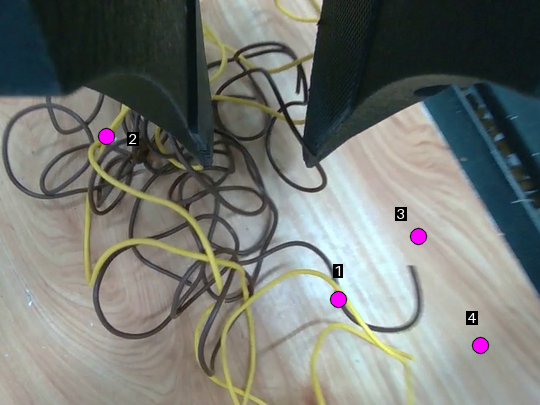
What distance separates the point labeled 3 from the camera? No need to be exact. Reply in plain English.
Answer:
Estimated at 173 millimetres.
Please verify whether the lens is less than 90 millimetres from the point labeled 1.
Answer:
no
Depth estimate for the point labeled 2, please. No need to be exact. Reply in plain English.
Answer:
About 154 millimetres.
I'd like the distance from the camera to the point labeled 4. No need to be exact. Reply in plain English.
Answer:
170 millimetres, roughly.
